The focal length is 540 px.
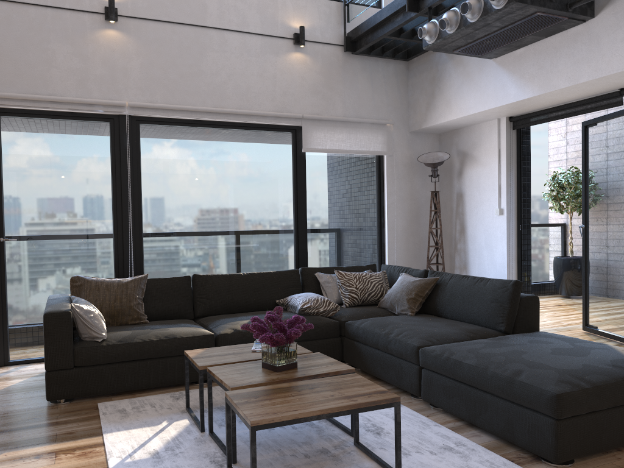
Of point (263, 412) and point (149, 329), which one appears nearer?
point (263, 412)

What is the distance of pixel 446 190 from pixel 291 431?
375 cm

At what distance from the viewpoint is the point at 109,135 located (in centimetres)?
462

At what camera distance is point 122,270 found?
4658 millimetres

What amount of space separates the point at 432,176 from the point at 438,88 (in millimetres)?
889

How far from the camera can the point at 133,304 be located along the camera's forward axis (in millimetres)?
3981

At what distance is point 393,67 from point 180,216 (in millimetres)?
2713

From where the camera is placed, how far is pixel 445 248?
5.91 metres

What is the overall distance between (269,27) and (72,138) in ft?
6.78

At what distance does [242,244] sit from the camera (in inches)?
202

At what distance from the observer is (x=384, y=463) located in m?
2.38

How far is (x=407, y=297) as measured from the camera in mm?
4202

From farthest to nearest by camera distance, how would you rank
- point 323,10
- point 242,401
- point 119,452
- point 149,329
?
point 323,10, point 149,329, point 119,452, point 242,401

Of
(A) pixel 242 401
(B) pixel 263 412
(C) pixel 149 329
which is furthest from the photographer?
(C) pixel 149 329

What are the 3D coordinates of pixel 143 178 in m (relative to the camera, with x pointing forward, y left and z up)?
(4.74, 1.48, 0.56)

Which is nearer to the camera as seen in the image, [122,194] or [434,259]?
[122,194]

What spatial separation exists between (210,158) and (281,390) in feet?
10.1

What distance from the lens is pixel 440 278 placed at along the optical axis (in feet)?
13.8

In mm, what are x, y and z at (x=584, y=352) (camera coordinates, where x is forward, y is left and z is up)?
(2838, -1429, -579)

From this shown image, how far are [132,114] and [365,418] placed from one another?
3.21m

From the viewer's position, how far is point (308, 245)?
5.41m

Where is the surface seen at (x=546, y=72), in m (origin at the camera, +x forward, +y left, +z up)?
(4.11, -1.78, 1.29)

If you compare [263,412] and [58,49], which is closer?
[263,412]
